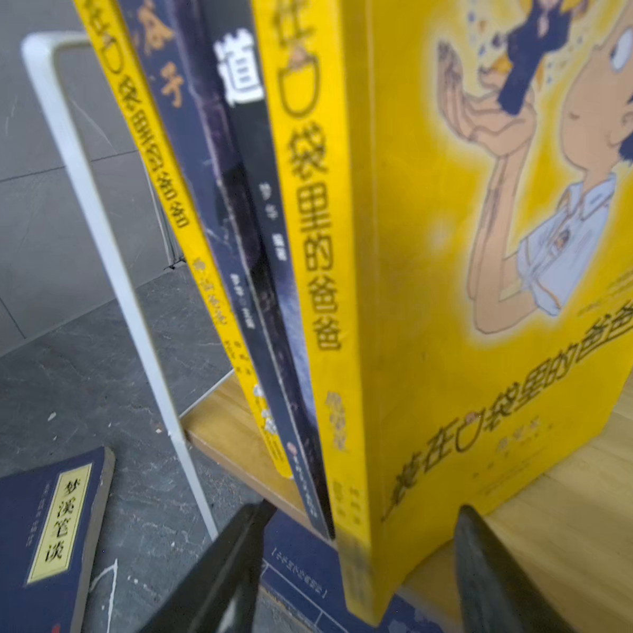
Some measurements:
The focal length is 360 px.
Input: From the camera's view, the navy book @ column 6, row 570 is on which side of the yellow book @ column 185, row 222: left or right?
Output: left
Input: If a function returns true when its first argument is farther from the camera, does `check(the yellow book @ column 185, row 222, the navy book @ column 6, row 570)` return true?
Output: no
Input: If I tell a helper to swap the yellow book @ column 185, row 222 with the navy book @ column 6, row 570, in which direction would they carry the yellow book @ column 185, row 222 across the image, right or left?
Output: left
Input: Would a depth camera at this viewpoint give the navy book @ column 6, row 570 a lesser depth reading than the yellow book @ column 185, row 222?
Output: no
